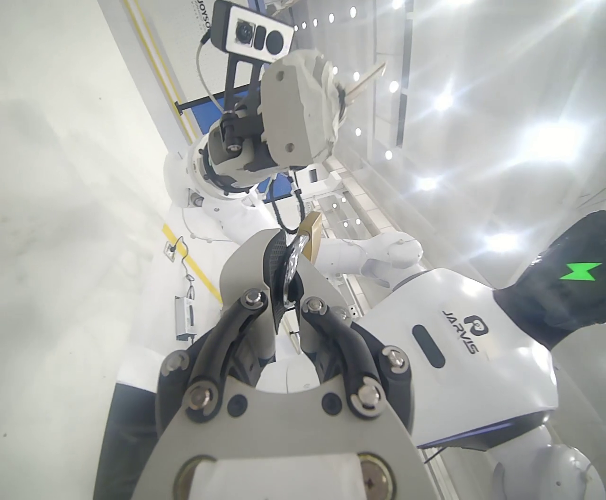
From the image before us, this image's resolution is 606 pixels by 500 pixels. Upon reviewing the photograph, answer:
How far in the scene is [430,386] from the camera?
13.37 inches

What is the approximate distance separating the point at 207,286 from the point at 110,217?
6.615 feet

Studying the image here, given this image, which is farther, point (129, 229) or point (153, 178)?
point (153, 178)

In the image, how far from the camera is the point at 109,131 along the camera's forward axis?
35.2 cm

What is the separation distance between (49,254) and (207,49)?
296.2 cm

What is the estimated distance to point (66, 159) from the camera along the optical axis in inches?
10.10

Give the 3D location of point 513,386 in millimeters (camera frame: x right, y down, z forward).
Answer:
(318, 198, 300)

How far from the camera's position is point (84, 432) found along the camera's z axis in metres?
0.196

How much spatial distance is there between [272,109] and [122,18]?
10.193 ft

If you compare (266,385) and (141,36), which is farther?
(141,36)

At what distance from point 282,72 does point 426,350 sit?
420 mm

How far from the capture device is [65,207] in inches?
9.43

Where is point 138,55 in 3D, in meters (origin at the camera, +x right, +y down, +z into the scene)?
(-1.544, -1.920, 2.065)

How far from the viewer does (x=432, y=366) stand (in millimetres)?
347

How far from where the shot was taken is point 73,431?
0.608 ft

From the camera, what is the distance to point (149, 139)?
49.4cm

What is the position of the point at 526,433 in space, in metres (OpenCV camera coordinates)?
(0.343, 0.271, 0.292)

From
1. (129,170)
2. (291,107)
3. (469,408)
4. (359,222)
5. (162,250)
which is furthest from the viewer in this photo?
(359,222)

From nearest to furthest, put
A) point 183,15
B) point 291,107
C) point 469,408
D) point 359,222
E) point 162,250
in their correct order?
1. point 291,107
2. point 469,408
3. point 162,250
4. point 183,15
5. point 359,222

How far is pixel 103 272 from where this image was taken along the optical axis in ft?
0.903

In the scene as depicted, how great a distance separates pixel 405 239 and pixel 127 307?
1.838 ft

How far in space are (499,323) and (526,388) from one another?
0.097 meters

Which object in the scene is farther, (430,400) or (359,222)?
(359,222)
